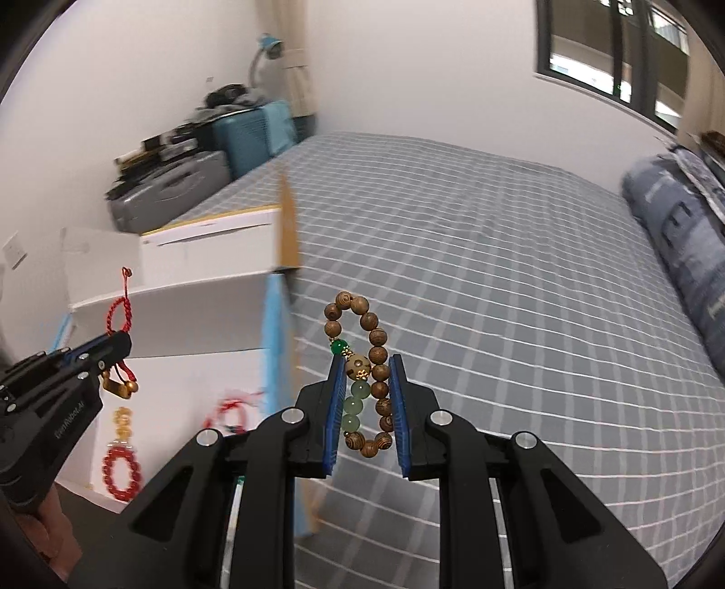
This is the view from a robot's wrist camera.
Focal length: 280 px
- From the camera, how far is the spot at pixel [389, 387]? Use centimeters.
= 10.9
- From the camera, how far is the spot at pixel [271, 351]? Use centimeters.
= 19.8
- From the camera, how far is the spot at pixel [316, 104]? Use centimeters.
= 107.7
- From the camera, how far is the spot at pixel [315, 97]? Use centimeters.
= 105.5
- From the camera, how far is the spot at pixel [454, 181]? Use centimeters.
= 80.6
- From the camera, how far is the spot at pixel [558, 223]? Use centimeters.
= 64.1
